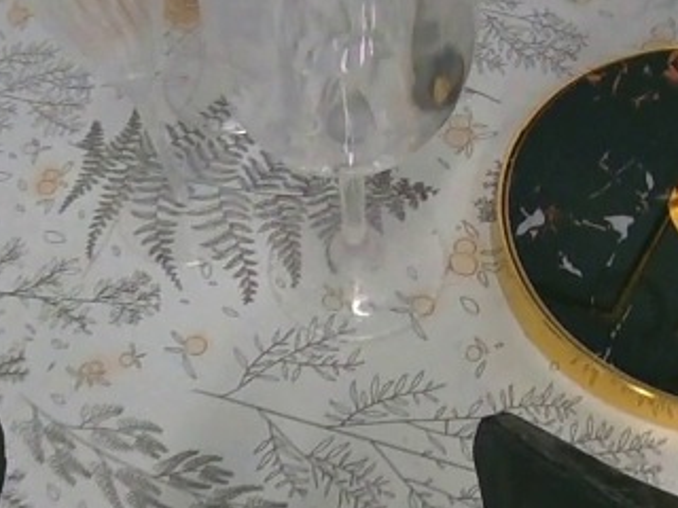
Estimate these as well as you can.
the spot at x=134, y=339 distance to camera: 12.6 in
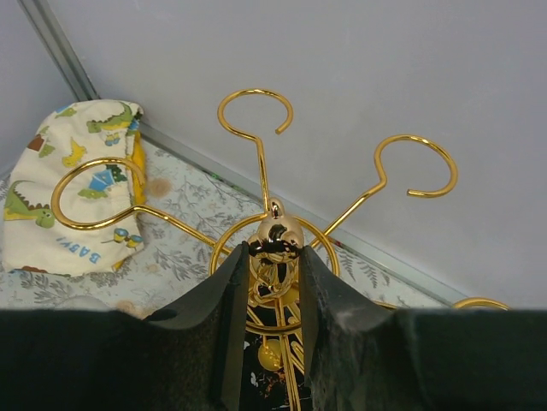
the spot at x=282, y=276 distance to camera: 6.1 in
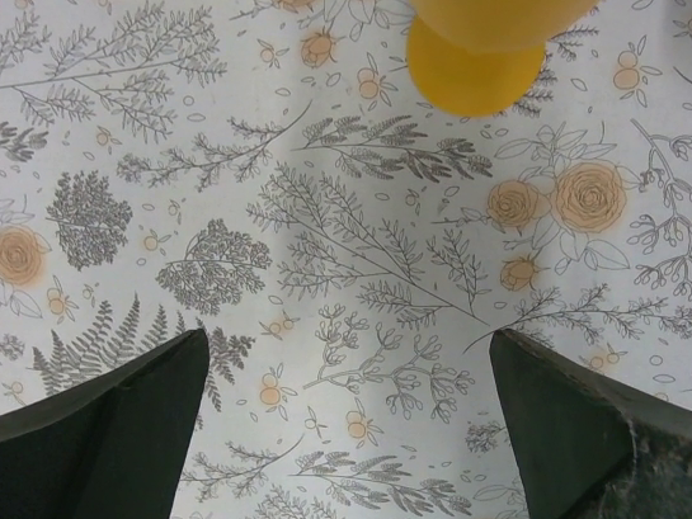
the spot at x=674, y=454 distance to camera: 2.5 in
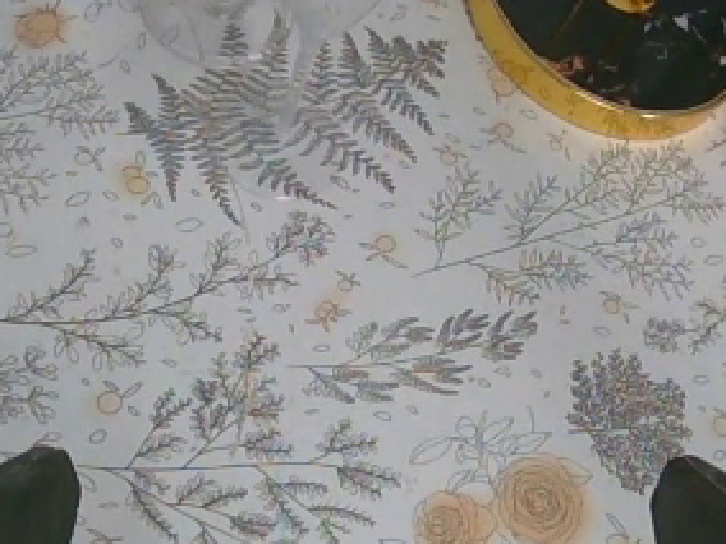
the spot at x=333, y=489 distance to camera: 15.0 in
